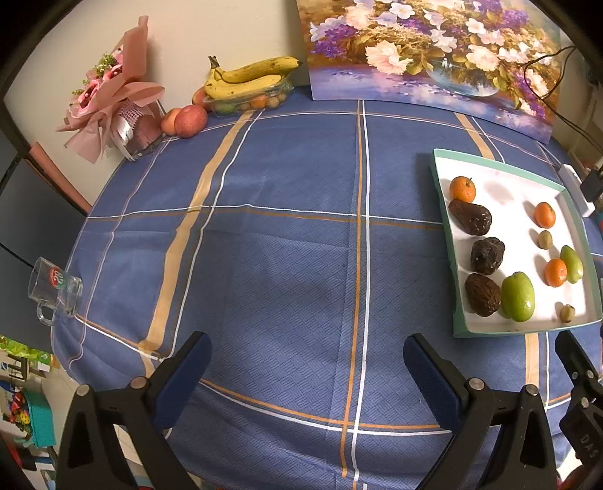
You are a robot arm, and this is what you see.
What's the depth to the surface at (267, 396)? A rough figure will do. 18 centimetres.
Distance of the surface at (366, 118) from the lens? A rough figure will do. 32 centimetres.
What's the distance to the surface at (207, 322) from the camera position? A rough figure will do. 22 centimetres.
is the surface at (475, 303) closer than 30 centimetres to the camera Yes.
From this vantage point, how far off is the surface at (367, 368)? A rough figure will do. 18 centimetres.
what is distance of the surface at (389, 75) to the camera
A rough figure will do. 30 centimetres.
What distance is the surface at (411, 413) from the camera at? A rough figure will do. 15 centimetres.
